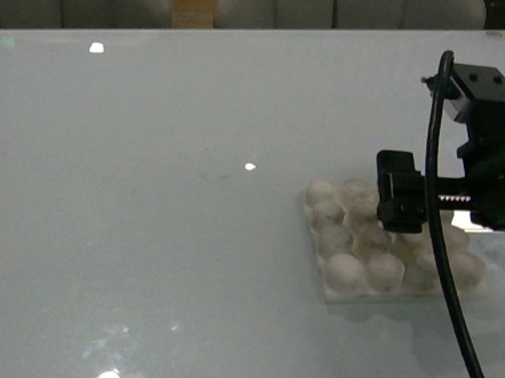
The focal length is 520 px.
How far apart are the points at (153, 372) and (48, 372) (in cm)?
7.5
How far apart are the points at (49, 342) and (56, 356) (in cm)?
1.5
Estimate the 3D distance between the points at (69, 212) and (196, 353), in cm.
19.6
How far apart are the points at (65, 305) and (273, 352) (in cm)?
16.3
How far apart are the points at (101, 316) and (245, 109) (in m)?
0.333
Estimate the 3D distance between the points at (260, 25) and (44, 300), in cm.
65.2
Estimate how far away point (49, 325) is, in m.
0.394
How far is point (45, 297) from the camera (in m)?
0.421
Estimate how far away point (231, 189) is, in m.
0.486
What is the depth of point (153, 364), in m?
0.362
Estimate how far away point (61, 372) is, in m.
0.358
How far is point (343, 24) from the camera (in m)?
1.043
